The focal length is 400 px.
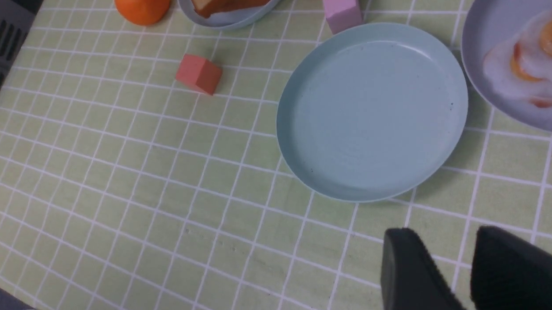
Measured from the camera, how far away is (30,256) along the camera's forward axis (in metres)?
0.570

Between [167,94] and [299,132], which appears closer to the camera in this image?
[299,132]

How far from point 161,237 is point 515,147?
381 mm

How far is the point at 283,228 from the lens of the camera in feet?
1.349

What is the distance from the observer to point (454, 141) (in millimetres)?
346

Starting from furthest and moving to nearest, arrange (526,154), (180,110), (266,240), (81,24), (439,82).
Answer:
(81,24) → (180,110) → (266,240) → (439,82) → (526,154)

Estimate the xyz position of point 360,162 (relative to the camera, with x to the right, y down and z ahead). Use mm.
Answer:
(84, 8, 394)

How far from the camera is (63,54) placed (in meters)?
0.685

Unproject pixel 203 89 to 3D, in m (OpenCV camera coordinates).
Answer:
(-0.089, -0.081, 0.496)

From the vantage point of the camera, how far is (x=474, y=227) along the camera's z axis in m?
0.334

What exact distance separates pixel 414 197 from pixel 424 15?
7.51 inches

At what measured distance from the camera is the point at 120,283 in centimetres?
48.3

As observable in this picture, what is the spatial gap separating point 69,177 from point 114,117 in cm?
10.9

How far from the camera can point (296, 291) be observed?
385 mm

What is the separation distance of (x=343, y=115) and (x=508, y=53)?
0.157 meters

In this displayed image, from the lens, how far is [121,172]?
1.771 ft

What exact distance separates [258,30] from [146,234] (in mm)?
288

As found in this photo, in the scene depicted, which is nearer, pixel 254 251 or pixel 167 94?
pixel 254 251

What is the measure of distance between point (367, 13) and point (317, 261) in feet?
0.896

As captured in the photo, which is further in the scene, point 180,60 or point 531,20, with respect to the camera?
point 180,60

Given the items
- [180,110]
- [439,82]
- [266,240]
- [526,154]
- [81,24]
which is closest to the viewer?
[526,154]

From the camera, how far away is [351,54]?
0.434 metres

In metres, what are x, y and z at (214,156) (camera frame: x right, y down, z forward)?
(-0.073, 0.002, 0.480)
